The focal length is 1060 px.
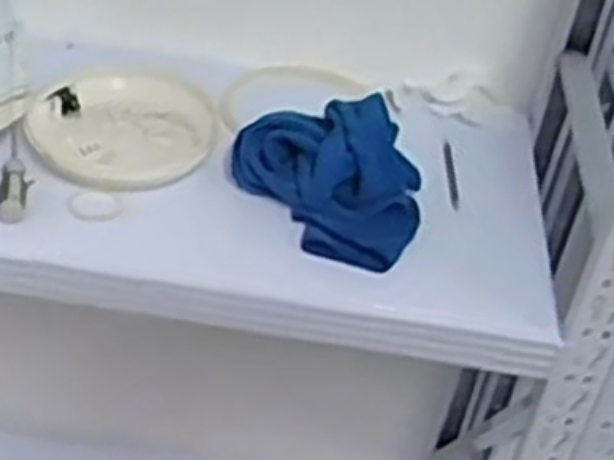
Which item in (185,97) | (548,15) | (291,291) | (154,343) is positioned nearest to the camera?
(291,291)

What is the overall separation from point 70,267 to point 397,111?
454 mm

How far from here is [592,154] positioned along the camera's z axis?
1.133 metres

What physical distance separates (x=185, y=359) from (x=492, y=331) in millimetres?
808

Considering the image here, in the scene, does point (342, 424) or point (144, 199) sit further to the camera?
point (342, 424)

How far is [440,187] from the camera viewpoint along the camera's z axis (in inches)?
46.42

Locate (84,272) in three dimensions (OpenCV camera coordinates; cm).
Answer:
(-22.8, 4.4, 107.4)

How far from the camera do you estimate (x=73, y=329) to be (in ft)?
5.738

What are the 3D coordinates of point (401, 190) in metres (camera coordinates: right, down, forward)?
(0.098, -0.041, 1.115)

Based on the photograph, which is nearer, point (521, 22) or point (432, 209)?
point (432, 209)

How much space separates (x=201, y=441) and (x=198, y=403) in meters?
0.089

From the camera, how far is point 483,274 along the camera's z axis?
1092mm

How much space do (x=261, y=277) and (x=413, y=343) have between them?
0.545ft

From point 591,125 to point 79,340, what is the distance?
94.9 centimetres

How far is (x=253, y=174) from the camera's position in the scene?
1.105 m

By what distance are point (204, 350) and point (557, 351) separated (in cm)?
80.3

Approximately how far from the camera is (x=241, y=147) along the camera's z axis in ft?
3.648

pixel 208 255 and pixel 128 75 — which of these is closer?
pixel 208 255

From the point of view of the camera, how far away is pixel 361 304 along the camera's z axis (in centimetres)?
104.6

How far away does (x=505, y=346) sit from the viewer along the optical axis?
1.025 m

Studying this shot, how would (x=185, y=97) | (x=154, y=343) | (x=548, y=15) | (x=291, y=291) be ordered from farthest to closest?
(x=154, y=343) > (x=548, y=15) > (x=185, y=97) > (x=291, y=291)

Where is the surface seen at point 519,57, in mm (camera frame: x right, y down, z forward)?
(260, -212, 1318)

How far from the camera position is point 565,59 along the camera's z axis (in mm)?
1285
